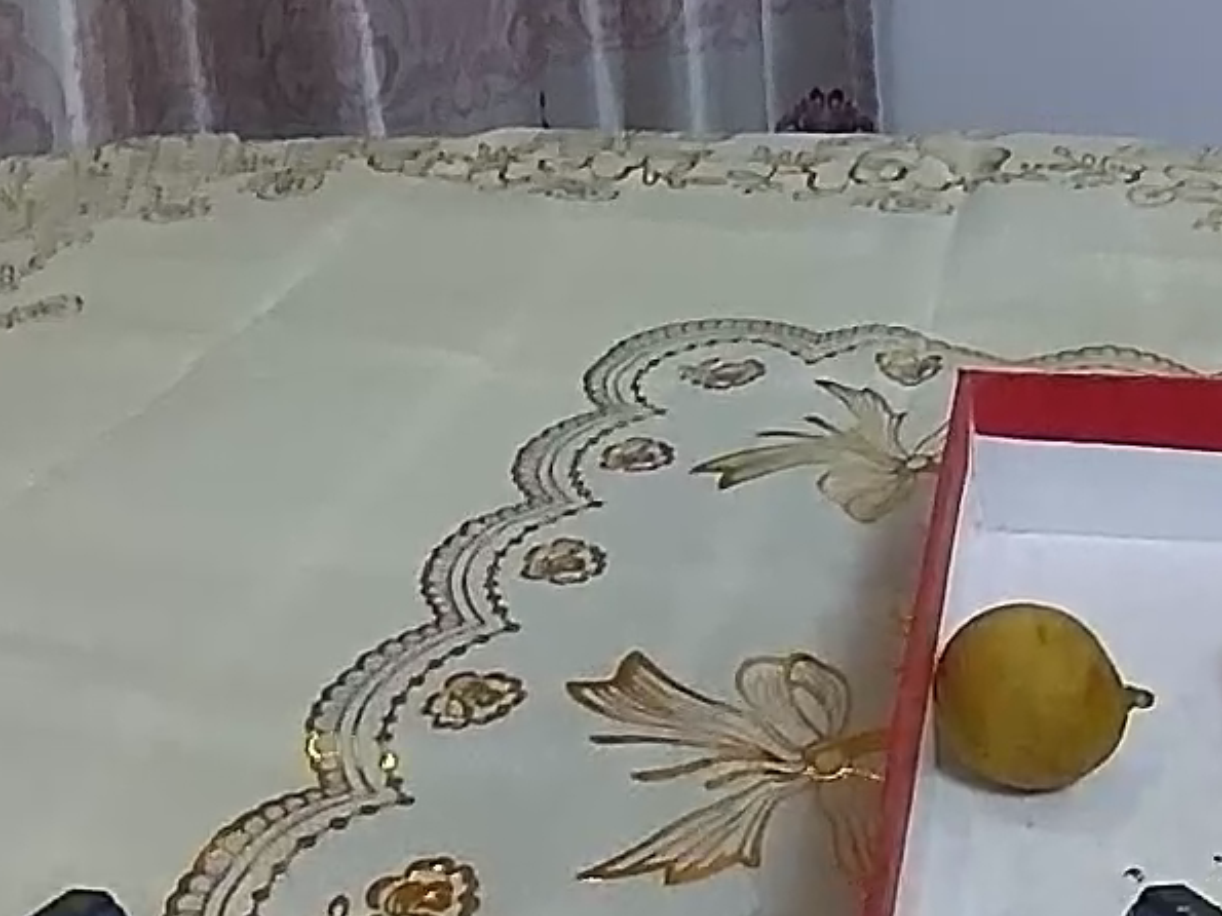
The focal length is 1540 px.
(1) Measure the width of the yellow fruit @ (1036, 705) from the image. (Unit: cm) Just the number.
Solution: 3.1
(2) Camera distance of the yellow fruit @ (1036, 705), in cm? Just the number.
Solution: 22.5
